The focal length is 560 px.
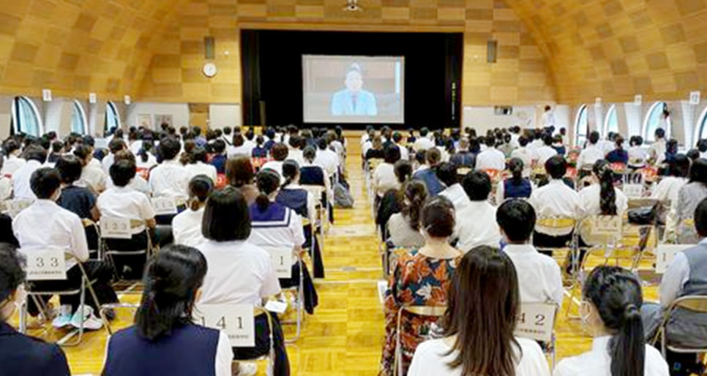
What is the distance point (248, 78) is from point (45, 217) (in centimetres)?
1547

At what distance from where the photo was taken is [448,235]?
2.99m

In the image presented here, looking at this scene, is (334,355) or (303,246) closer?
(334,355)

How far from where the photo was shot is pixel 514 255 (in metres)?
2.95

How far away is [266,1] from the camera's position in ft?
60.5

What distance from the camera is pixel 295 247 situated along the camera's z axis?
14.1 feet

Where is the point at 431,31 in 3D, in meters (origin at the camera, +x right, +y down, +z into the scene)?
(2.64, -5.31, 19.00)

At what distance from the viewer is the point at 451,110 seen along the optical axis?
1966cm

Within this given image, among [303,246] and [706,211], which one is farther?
[303,246]

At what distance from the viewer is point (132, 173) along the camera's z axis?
5.10 m

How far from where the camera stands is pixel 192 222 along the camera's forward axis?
4273 mm

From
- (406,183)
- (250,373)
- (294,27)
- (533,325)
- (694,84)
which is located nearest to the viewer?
(533,325)

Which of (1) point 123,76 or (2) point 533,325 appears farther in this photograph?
(1) point 123,76

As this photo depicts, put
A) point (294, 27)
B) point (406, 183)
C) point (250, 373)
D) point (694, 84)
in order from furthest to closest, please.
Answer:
point (294, 27) > point (694, 84) > point (406, 183) > point (250, 373)

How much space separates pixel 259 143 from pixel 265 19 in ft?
30.7

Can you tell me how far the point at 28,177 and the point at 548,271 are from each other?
5745 millimetres

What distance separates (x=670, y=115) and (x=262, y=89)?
12.4m

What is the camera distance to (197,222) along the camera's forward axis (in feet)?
14.0

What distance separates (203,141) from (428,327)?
28.7ft

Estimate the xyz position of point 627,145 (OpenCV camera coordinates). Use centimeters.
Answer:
(709, -111, 1454)

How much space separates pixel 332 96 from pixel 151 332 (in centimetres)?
1807

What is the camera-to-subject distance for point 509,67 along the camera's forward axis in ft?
63.6

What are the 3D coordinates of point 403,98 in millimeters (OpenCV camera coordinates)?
(1759, -3146, 19719)
